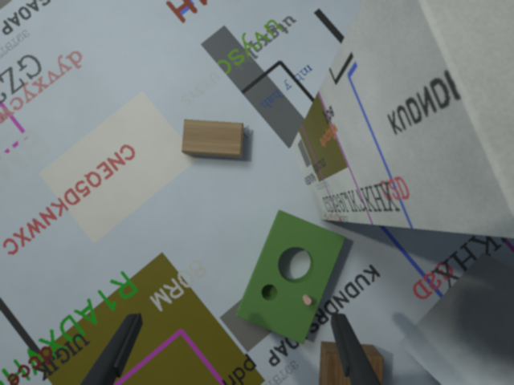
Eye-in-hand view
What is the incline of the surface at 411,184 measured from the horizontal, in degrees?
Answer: 90
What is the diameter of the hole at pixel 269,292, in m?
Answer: 0.01
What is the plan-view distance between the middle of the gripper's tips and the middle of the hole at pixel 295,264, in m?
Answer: 0.04
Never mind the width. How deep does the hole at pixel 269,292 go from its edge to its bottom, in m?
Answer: 0.01
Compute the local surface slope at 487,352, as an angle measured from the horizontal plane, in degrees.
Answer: 52
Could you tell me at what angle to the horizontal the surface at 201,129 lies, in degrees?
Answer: 0
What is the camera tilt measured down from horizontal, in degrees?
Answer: 86
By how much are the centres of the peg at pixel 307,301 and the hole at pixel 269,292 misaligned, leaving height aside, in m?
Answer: 0.03
